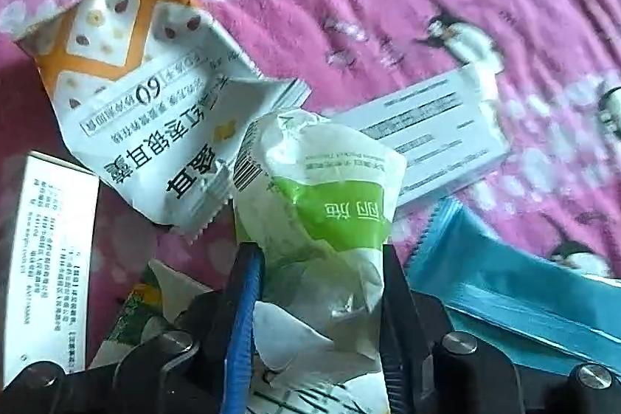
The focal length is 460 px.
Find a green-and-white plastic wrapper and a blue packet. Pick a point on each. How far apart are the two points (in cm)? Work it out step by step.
Green-and-white plastic wrapper: pixel (315, 185), depth ~ 12.1 cm
Blue packet: pixel (549, 315), depth ~ 13.9 cm
Gap in the image plane ~ 9.7 cm
Depth gap = 13.9 - 12.1 = 1.8 cm
Straight-line distance = sqrt(gap in the image plane**2 + depth gap**2) = sqrt(9.7**2 + 1.8**2) = 9.9 cm
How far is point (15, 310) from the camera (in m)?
0.11
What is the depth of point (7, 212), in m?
0.12
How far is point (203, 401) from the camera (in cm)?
6.7
